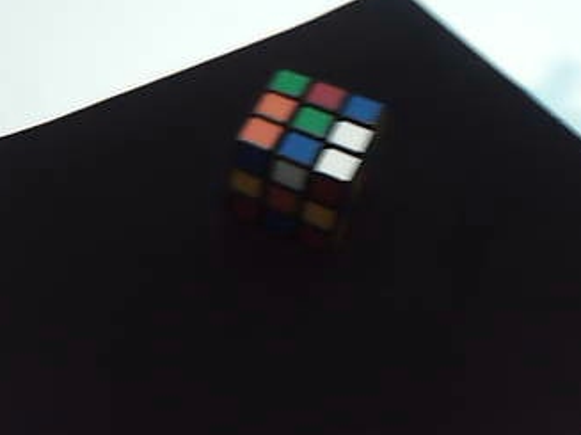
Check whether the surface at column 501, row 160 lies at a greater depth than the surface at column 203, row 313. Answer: yes
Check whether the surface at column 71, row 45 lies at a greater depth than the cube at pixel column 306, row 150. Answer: yes
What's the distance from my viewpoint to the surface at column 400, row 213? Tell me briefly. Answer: About 42.4 centimeters.
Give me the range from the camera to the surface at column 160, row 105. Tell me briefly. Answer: Its depth is about 45.0 centimeters.
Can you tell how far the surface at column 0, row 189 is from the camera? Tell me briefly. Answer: Roughly 40.3 centimeters from the viewpoint.
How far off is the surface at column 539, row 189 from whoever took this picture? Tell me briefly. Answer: 44.7 centimeters, roughly.
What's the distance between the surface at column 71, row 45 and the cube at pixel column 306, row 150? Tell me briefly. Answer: Estimated: 18.9 centimeters.
